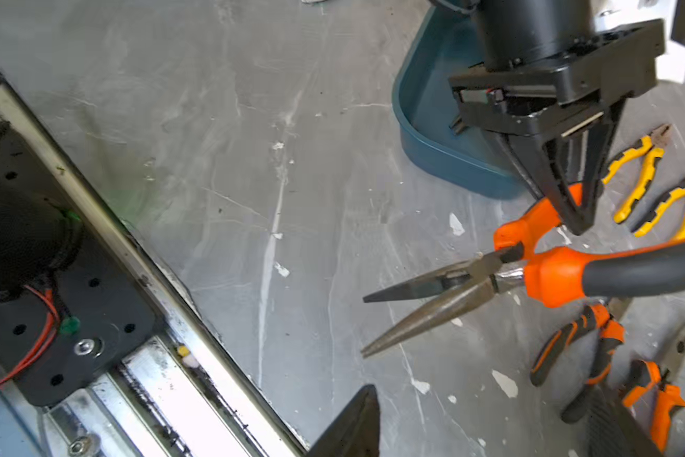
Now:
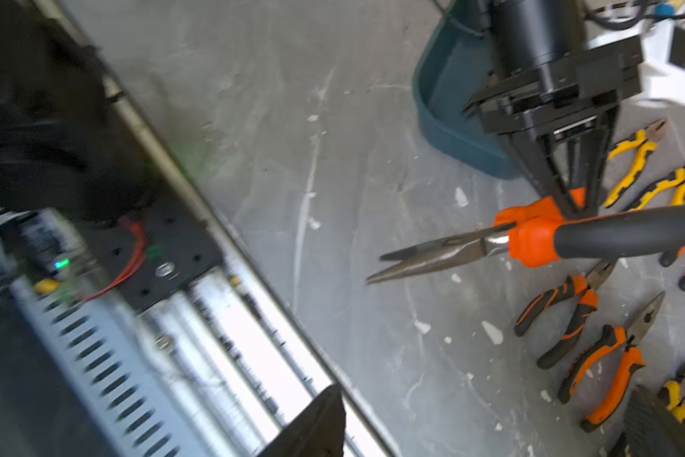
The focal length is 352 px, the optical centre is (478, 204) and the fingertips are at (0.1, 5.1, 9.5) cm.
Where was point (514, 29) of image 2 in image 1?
[512, 9]
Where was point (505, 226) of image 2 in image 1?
[511, 252]
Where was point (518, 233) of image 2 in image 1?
[538, 270]
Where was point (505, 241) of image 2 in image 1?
[517, 275]
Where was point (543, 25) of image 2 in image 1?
[550, 5]
